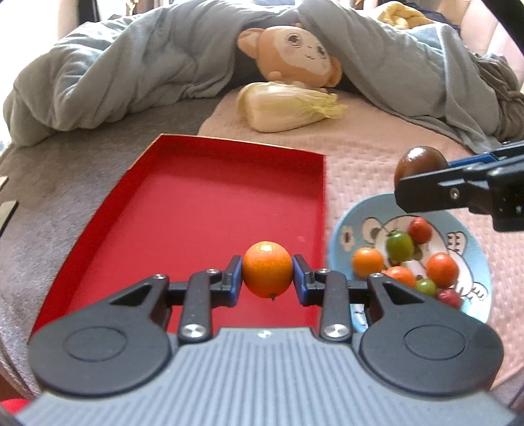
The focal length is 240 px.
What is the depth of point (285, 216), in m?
0.271
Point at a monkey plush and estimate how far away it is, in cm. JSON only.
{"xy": [295, 52], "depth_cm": 40.9}
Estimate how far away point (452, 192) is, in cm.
8.3
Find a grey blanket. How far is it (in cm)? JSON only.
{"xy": [65, 170], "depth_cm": 34.1}
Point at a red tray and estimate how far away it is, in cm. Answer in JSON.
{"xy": [203, 203], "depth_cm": 28.2}
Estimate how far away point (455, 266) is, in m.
0.185
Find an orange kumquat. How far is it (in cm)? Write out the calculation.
Position in the image: (267, 274)
Edges: (265, 298), (270, 241)
Apparent size = √((270 - 265)² + (298 - 241)²) = 57 px
Actual size ≈ 3.4 cm
Depth = focal length × actual size / apparent size = 240 × 3.4 / 57 = 14.3 cm
